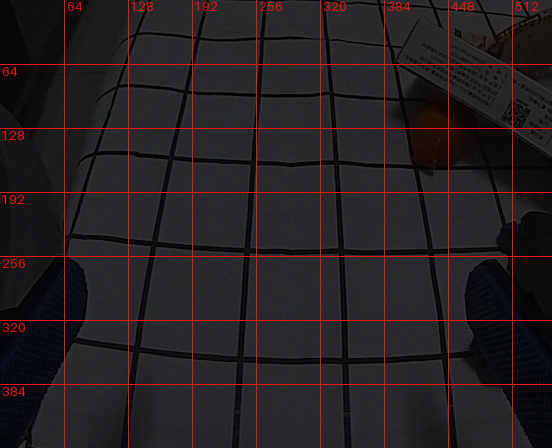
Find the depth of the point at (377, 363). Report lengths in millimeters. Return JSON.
{"result_mm": 185}

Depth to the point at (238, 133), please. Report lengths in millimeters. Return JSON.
{"result_mm": 246}

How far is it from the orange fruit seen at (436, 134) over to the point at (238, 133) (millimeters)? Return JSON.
{"result_mm": 96}

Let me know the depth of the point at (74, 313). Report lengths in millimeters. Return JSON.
{"result_mm": 107}

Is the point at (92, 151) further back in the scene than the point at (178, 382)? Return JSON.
{"result": true}

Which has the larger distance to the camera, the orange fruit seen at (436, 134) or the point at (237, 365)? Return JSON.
{"result": "orange fruit seen at (436, 134)"}

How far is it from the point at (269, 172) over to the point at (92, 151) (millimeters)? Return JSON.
{"result_mm": 89}

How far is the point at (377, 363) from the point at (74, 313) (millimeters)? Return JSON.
{"result_mm": 118}

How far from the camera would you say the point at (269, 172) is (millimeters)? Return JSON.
{"result_mm": 232}

